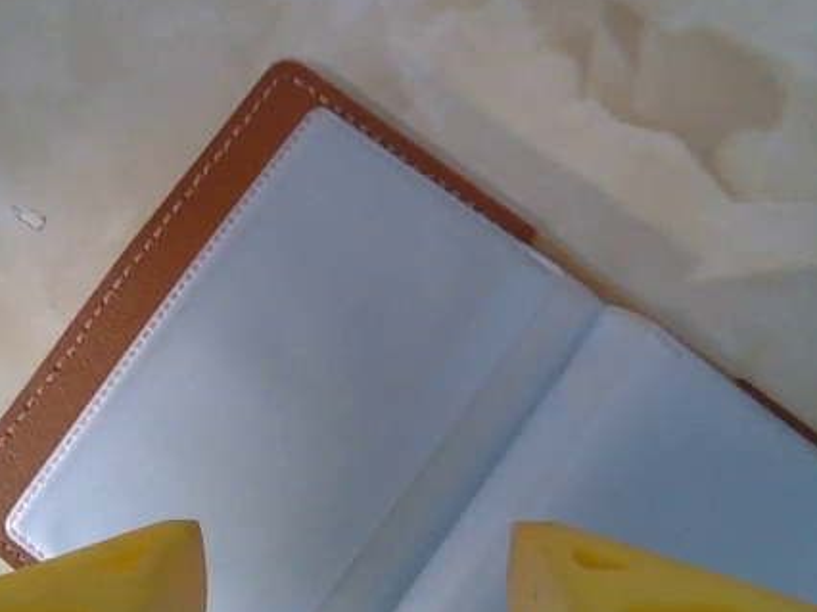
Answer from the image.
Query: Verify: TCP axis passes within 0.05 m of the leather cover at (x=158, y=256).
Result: Yes.
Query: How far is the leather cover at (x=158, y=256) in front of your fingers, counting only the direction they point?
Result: About 5.8 cm.
